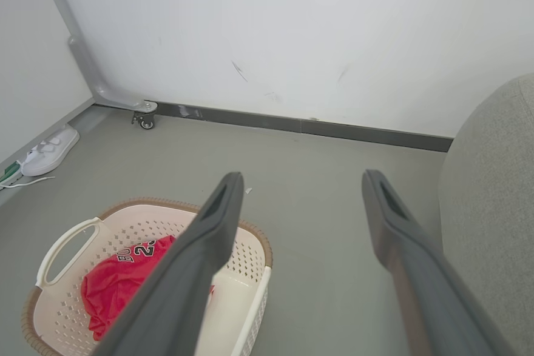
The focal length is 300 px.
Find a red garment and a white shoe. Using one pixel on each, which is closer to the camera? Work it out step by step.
Red garment: at (111, 282), depth ≈ 44.9 cm
White shoe: at (47, 154), depth ≈ 73.2 cm
Compare the depths: 44.9 < 73.2
Answer: red garment
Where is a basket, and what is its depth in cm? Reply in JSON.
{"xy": [144, 218], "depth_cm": 48.6}
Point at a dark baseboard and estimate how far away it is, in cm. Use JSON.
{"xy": [227, 117], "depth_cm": 83.8}
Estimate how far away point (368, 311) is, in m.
0.481
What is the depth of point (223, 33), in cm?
66.6
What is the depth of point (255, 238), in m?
0.418
